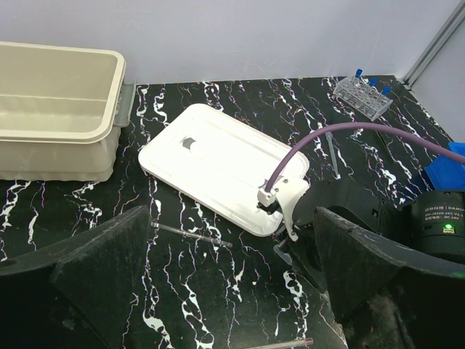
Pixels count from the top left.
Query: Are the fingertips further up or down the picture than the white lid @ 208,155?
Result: down
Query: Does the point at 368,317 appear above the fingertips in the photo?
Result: no
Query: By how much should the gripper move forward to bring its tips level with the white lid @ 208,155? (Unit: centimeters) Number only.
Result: 32.4
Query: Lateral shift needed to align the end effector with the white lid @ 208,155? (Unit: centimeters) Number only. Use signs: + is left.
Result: +5.0
